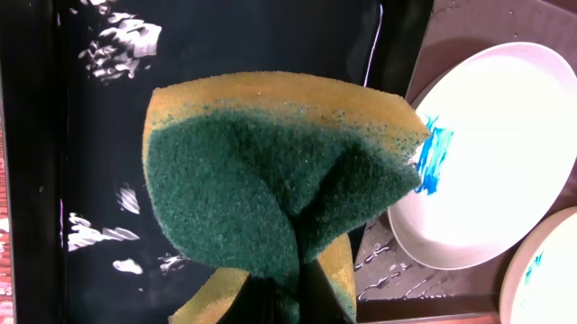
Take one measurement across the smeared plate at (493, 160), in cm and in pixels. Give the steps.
Physical span ≈ 18.8 cm
Edges: (459, 268), (521, 42)
Apparent span = √((521 − 459)² + (268 − 42)²) = 234 px
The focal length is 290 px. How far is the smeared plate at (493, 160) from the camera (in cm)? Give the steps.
Distance from the camera = focal length × physical span ÷ apparent span = 290 × 18.8 ÷ 234 = 23.3 cm
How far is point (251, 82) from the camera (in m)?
0.075
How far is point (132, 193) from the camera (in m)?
0.176
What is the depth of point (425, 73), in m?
0.206
